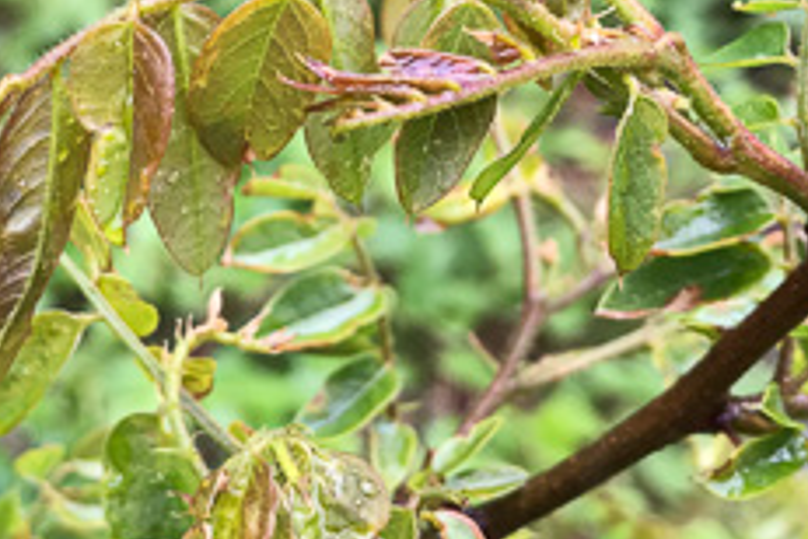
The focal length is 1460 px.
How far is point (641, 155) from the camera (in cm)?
16.5
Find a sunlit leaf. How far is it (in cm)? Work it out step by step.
Pixel: (190, 162)
Edges: (187, 8), (194, 271)
Span in pixels = sqrt((194 - 187)^2 + (271 - 8)^2) = 263 px
Actual span: about 3.0 cm
Distance from the camera = focal length * actual span / span in pixels = 1460 * 3.0 / 263 = 16.7 cm
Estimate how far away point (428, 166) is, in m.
0.164
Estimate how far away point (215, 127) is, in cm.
16.0
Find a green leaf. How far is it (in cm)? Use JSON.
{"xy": [5, 236], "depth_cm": 15.3}
